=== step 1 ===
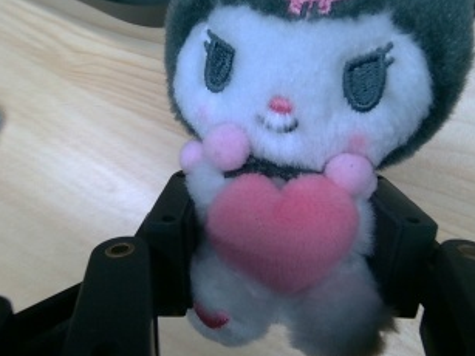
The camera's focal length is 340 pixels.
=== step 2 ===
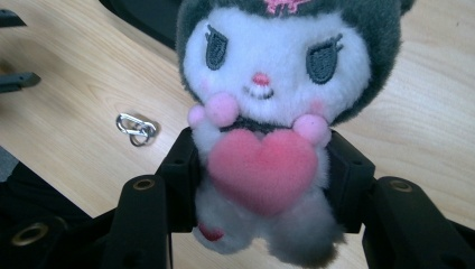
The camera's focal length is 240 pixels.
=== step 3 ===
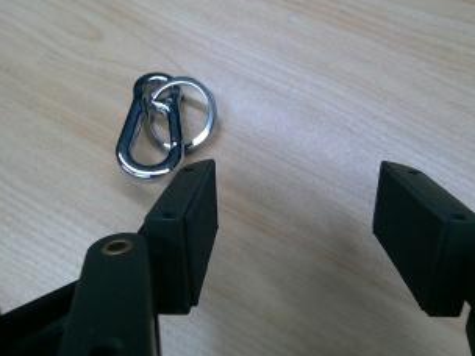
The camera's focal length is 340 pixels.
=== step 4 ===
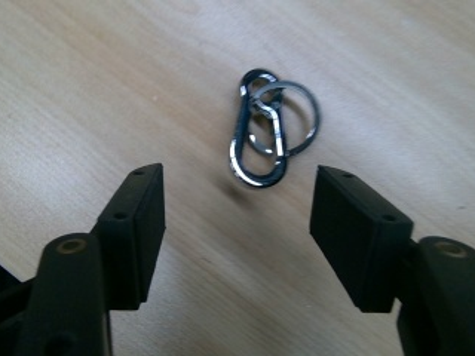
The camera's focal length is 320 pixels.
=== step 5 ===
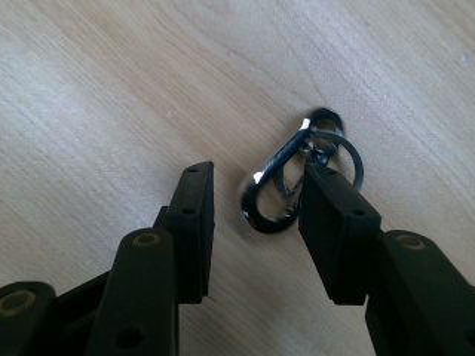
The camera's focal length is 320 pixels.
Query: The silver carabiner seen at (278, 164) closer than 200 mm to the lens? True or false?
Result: true
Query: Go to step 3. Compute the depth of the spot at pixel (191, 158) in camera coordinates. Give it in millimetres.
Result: approx. 134 mm
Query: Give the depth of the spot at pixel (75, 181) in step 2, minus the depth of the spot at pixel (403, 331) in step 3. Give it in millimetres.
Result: 204 mm
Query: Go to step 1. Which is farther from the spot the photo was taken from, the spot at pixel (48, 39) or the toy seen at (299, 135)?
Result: the spot at pixel (48, 39)
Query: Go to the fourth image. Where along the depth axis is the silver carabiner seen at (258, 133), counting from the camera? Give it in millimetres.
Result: approx. 133 mm
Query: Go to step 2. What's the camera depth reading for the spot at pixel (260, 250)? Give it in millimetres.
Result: approx. 264 mm
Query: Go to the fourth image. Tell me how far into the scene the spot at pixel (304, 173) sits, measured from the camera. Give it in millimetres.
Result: approx. 133 mm
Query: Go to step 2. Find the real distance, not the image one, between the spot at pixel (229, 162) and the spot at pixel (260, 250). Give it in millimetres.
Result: approx. 230 mm
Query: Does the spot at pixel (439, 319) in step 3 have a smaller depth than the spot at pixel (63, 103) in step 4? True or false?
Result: true
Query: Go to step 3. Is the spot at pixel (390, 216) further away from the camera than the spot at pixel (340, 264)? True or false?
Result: false
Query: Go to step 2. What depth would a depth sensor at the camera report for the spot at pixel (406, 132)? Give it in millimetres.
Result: approx. 236 mm
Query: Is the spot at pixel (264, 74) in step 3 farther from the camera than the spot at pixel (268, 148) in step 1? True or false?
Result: true
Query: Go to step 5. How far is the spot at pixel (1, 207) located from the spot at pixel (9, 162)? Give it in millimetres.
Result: approx. 16 mm
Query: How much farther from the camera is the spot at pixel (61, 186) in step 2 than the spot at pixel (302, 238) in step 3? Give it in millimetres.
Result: 195 mm
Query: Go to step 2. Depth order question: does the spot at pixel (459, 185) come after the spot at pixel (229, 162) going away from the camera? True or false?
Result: true
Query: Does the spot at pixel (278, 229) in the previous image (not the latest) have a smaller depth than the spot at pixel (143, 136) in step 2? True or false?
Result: true
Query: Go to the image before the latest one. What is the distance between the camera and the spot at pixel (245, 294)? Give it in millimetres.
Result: approx. 130 mm
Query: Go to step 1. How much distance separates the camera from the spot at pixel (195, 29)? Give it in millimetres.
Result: approx. 66 mm
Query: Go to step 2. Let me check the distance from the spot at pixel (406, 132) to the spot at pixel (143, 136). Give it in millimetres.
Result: approx. 282 mm
